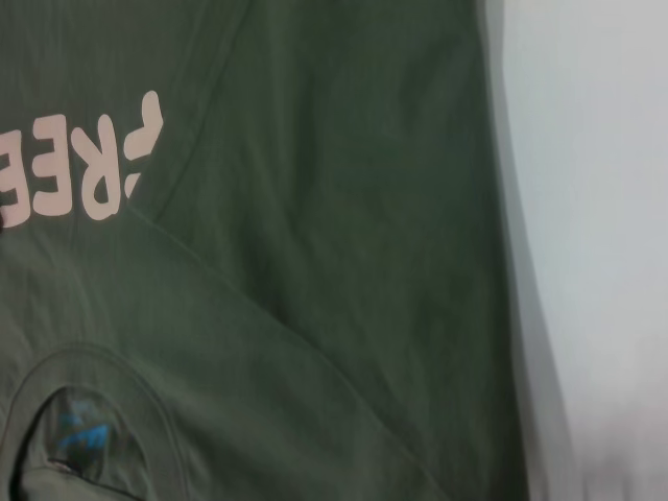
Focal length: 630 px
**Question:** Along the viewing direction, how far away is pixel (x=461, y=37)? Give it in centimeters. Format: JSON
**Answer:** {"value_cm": 20.8}

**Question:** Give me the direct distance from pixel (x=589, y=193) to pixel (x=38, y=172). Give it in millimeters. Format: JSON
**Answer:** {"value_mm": 297}

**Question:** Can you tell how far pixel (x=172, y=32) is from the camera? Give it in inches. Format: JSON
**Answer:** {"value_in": 11.3}

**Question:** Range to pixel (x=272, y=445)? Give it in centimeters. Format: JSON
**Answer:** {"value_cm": 26.5}

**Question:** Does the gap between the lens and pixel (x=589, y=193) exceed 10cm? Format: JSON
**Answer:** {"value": true}

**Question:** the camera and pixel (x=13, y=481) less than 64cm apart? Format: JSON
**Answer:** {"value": true}

